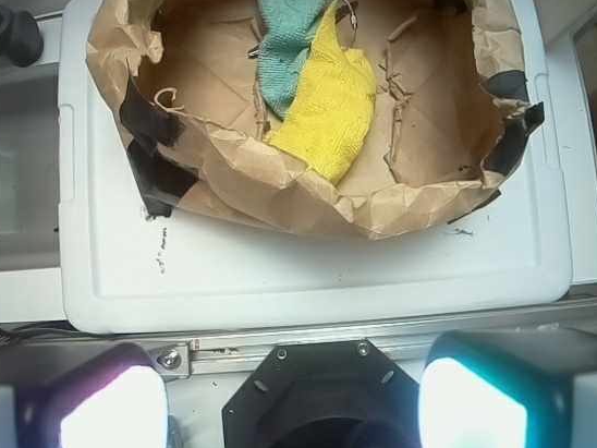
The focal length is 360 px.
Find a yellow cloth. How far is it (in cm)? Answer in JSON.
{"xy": [323, 132], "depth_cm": 25.0}
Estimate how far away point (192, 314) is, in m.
0.276
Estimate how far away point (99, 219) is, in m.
0.282
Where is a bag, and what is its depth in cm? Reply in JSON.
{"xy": [172, 37], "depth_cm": 29.2}
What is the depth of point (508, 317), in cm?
27.1
